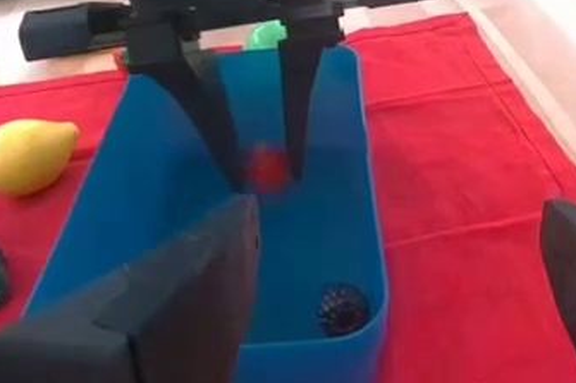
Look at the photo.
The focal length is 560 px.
1. Please report the distance between the fingertips and the lemon at (23,153). Give it in inches.
The gap between the jaw tips and the lemon at (23,153) is about 11.3 inches.
